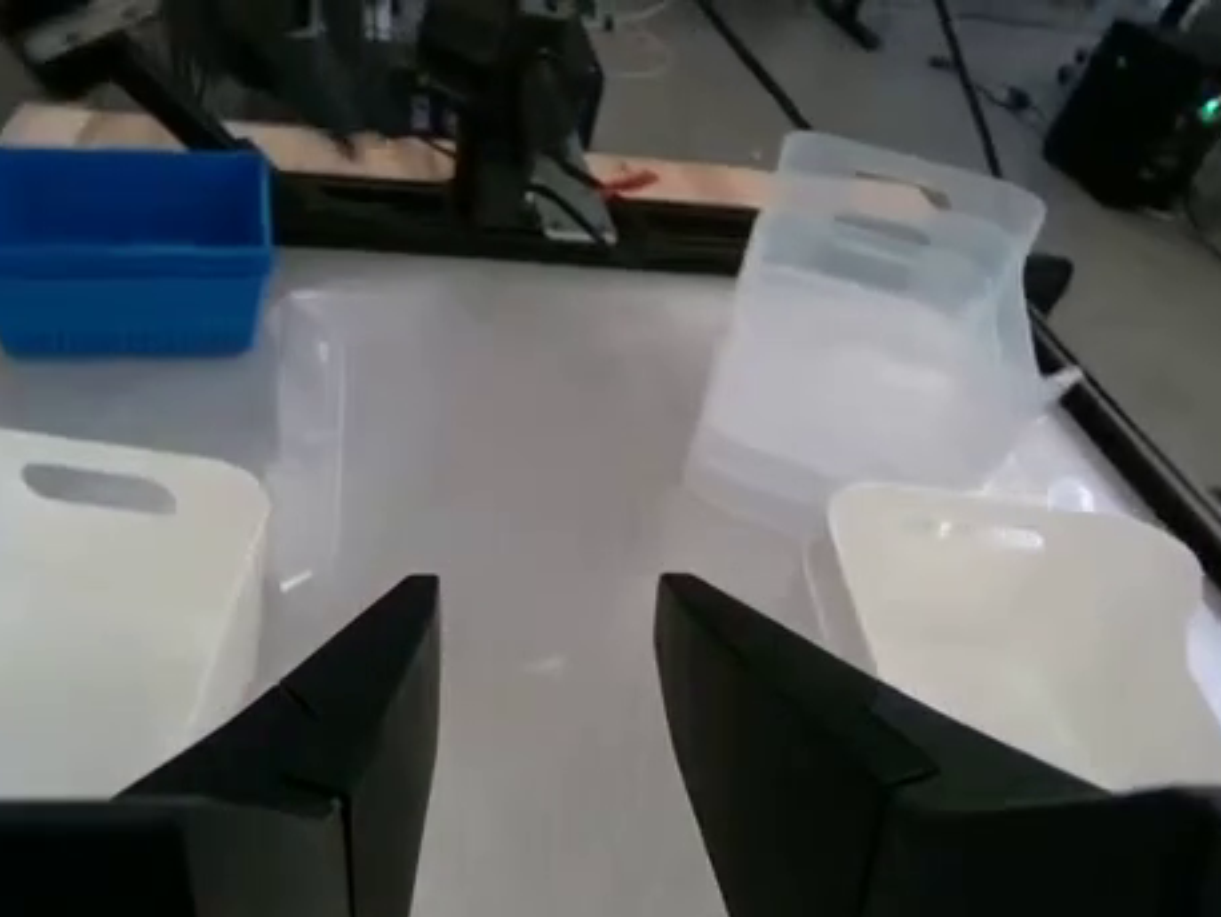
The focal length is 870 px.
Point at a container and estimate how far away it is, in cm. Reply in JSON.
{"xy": [875, 371], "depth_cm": 37.5}
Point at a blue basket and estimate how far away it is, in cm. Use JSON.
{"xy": [158, 251], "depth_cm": 41.5}
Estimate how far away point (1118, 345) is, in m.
2.198
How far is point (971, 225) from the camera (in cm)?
45.7
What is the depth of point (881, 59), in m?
3.620
